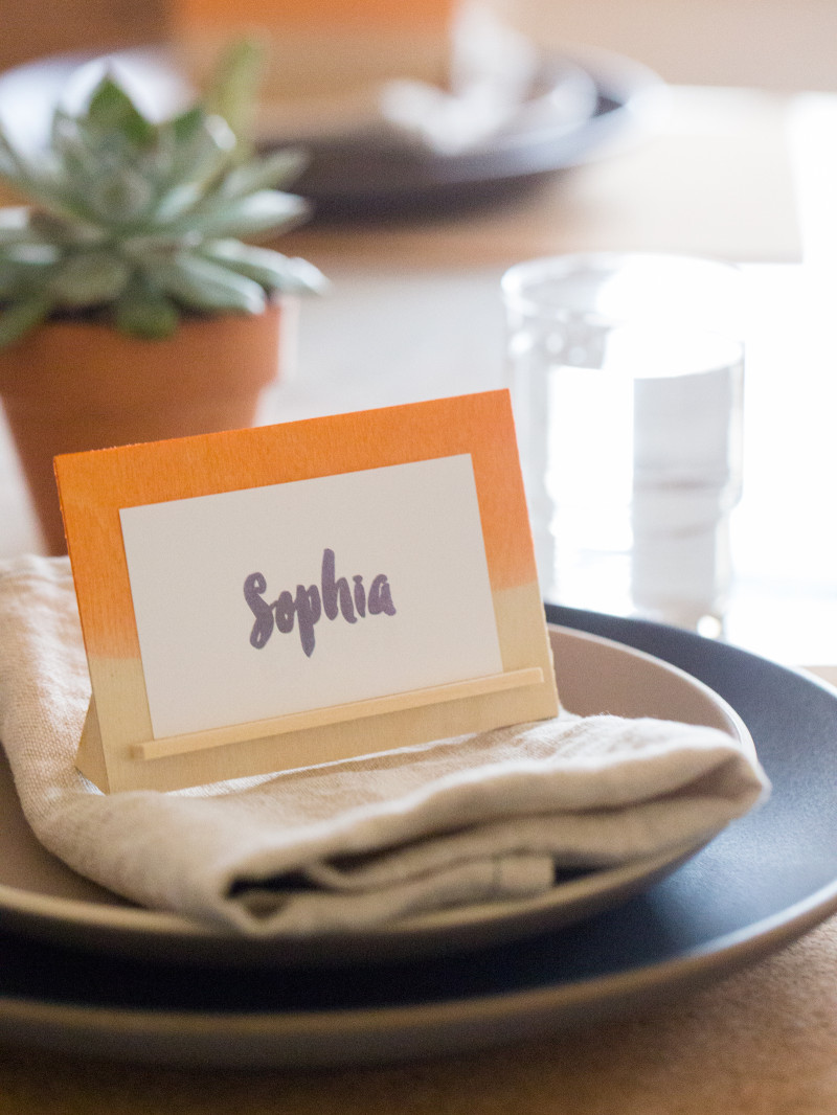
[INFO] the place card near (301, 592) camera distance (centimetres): 43.3
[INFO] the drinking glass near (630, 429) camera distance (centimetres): 61.2
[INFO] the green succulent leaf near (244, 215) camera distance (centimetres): 63.5
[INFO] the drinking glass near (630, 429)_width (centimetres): 6.7
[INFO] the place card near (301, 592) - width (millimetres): 95
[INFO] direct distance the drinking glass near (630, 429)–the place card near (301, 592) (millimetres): 204
